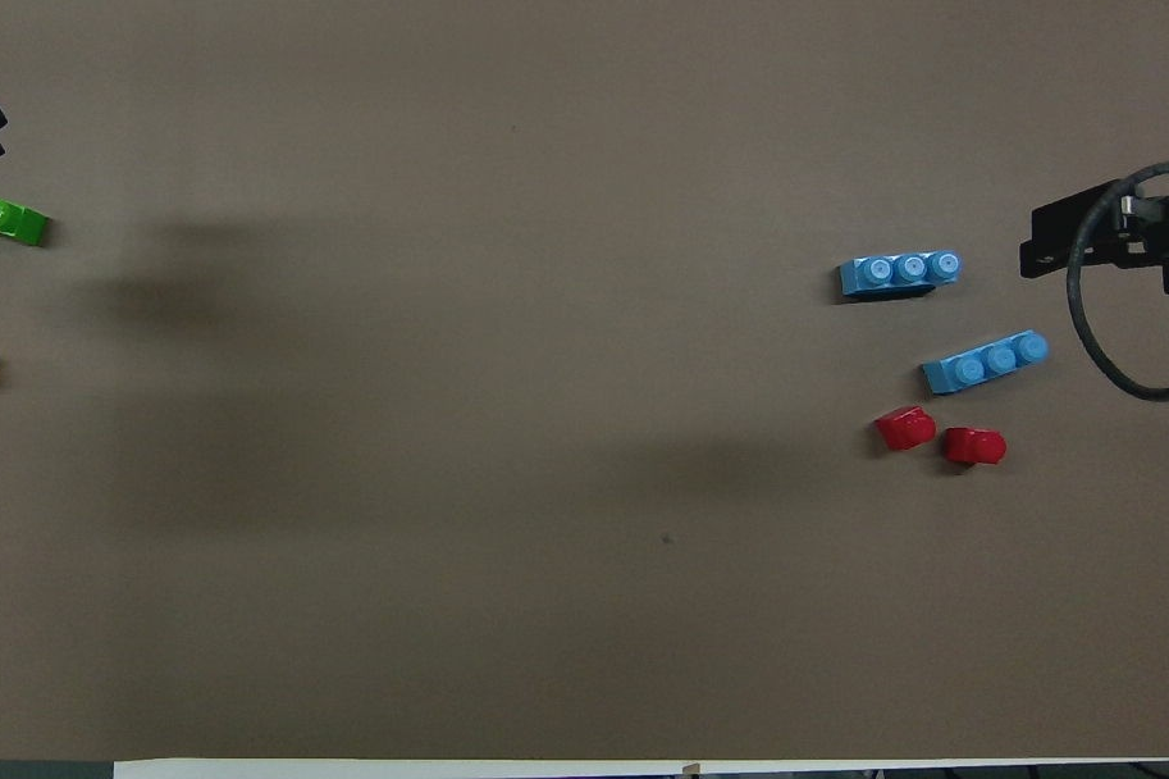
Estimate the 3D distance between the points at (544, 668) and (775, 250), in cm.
45.9
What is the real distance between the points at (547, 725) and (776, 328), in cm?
43.3
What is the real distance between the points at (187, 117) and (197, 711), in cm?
57.2
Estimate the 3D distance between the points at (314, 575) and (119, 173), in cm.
44.1
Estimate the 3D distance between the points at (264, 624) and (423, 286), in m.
0.35
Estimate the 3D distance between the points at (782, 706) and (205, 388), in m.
0.62
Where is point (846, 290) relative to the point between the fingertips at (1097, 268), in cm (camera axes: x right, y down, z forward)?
-2.5, 0.3, 32.4
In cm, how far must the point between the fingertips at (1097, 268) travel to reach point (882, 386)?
33.3
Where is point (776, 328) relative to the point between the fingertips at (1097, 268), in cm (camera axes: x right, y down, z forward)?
-9.4, 4.0, 32.3
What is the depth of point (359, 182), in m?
0.88
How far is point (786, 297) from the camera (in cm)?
86.0
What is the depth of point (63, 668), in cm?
81.1
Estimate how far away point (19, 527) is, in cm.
83.7
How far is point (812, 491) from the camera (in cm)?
84.1
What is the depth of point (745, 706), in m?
0.81
